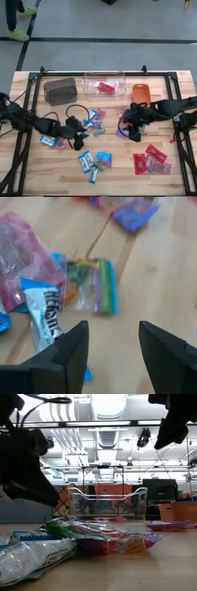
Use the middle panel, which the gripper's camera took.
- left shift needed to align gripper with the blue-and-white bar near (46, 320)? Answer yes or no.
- Yes
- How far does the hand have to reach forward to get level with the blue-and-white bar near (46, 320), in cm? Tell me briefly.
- Around 2.1 centimeters to go.
